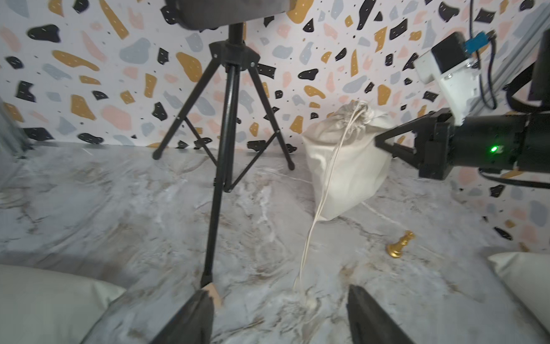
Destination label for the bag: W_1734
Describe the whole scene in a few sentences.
A black tripod stands on a marbled grey and white surface in front of a terrazzo-patterned backdrop. To its right, a robot gripper reaches toward a cream cloth bag with a long string, and a small gold-coloured object lies nearby. Parts of other pale, cushion-like objects show at the left and right edges, and two dark fingertips show at the bottom.
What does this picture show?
It shows a robot gripper at a cream cloth bag on a marbled surface, with a black tripod standing nearby.
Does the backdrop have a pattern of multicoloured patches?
Yes, it does.
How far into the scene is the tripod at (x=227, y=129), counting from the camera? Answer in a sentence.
From where the picture was taken, the tripod at (x=227, y=129) is about 28.3 cm away.
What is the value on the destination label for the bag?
The destination label for the bag reads W_1734.
